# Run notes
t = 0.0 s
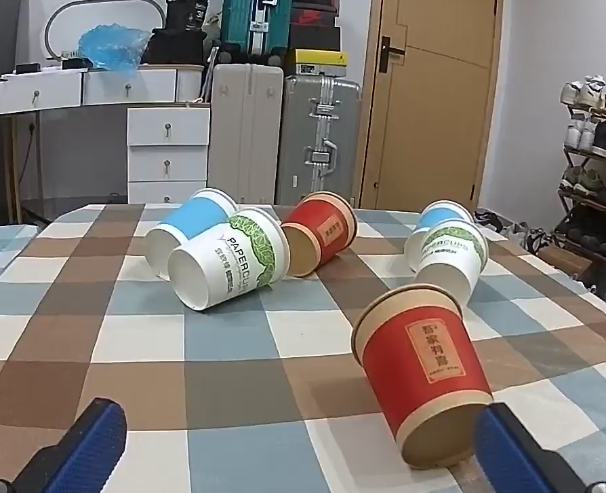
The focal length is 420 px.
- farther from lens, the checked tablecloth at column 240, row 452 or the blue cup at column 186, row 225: The blue cup
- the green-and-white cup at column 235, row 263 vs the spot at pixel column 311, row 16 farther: The spot at pixel column 311, row 16
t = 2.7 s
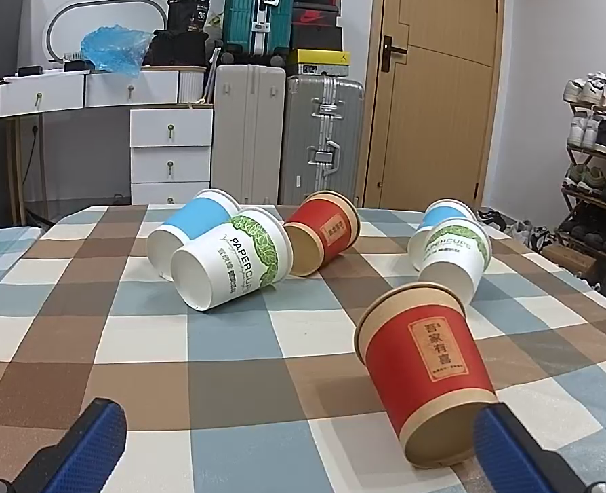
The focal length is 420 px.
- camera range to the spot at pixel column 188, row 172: 176.2 cm
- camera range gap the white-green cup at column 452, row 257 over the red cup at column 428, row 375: 16.0 cm
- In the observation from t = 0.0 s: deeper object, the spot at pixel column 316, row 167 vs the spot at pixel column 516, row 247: The spot at pixel column 316, row 167
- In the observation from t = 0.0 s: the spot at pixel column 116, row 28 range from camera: 155.9 cm
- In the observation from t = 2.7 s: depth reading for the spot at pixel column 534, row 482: 7.3 cm
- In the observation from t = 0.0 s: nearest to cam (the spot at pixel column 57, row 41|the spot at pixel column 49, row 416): The spot at pixel column 49, row 416
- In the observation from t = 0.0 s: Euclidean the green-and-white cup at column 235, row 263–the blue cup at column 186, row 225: 7.5 cm
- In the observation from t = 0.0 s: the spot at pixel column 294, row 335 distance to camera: 31.2 cm
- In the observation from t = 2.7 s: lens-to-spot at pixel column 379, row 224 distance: 62.3 cm
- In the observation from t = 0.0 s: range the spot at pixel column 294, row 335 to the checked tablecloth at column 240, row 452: 12.5 cm
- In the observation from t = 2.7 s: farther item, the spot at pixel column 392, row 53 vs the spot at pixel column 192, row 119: The spot at pixel column 392, row 53
